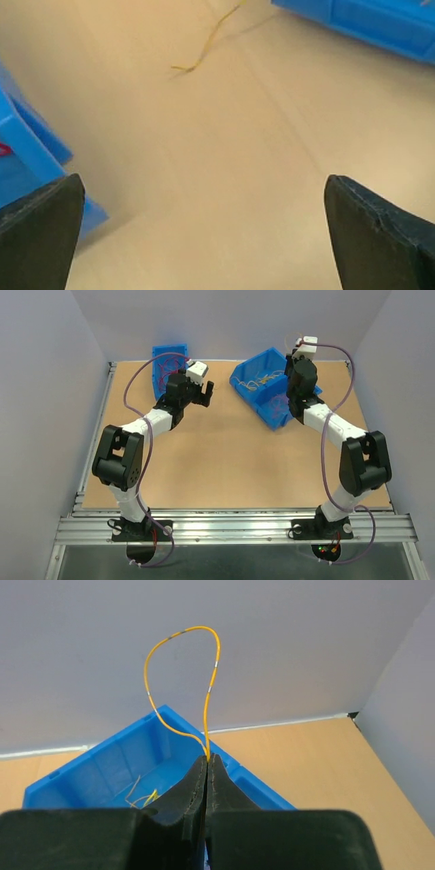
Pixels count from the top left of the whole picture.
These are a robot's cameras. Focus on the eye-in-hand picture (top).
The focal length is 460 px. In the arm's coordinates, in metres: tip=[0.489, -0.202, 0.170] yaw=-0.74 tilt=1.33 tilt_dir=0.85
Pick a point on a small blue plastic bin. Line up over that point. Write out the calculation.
Small blue plastic bin: at (31, 134)
Where the gripper would land: (231, 263)
Offset right in the picture ≈ -0.087 m
Offset up in the picture ≈ 0.044 m
Picture right, in the arm's axes = (cos(yaw), sin(yaw)) = (cos(-0.74), sin(-0.74)) = (0.738, -0.674)
Picture up, in the arm's axes = (-sin(yaw), cos(yaw)) = (0.674, 0.738)
Move = offset right × picture right + offset up × picture up = -0.087 × (0.738, -0.674) + 0.044 × (0.674, 0.738) = (-0.035, 0.091) m
Target = tip + move = (0.489, -0.202) + (-0.035, 0.091) = (0.454, -0.111) m
Length of the move = √((-0.035)² + 0.091²) = 0.097 m
Lined up to begin with (within 0.02 m)? 0.097 ≥ 0.02, so no
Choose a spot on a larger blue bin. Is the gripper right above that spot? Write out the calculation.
Larger blue bin: at (395, 34)
Where the gripper would land: (231, 263)
Offset right in the picture ≈ 0.110 m
Offset up in the picture ≈ 0.134 m
Picture right, in the arm's axes = (cos(yaw), sin(yaw)) = (cos(-0.74), sin(-0.74)) = (0.738, -0.674)
Picture up, in the arm's axes = (-sin(yaw), cos(yaw)) = (0.674, 0.738)
Move = offset right × picture right + offset up × picture up = 0.110 × (0.738, -0.674) + 0.134 × (0.674, 0.738) = (0.171, 0.025) m
Target = tip + move = (0.489, -0.202) + (0.171, 0.025) = (0.660, -0.177) m
Length of the move = √(0.171² + 0.025²) = 0.173 m
Lined up (within 0.02 m)? 0.173 ≥ 0.02, so no
